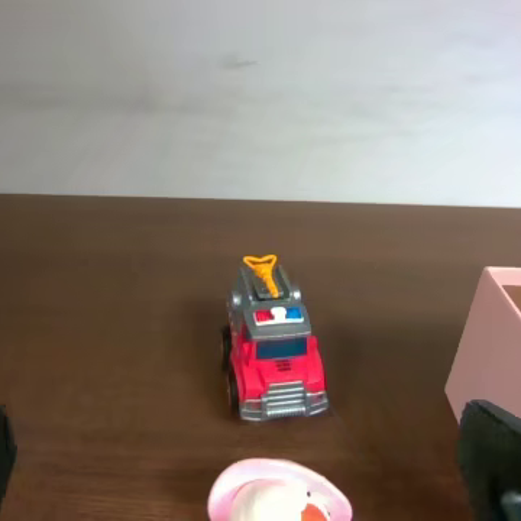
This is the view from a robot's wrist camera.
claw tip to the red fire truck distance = 0.205 meters
